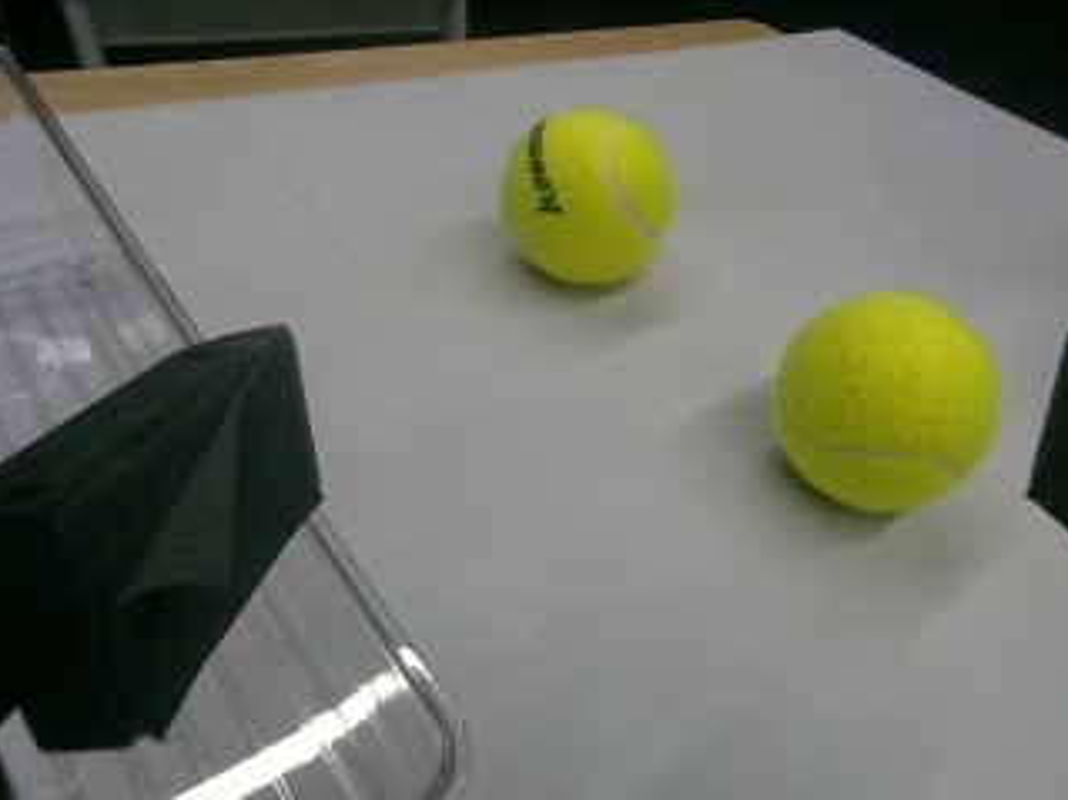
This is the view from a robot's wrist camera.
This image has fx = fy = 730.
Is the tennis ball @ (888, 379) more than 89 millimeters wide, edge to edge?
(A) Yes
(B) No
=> (B)
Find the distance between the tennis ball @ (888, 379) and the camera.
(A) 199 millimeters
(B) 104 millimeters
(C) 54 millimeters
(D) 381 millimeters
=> (A)
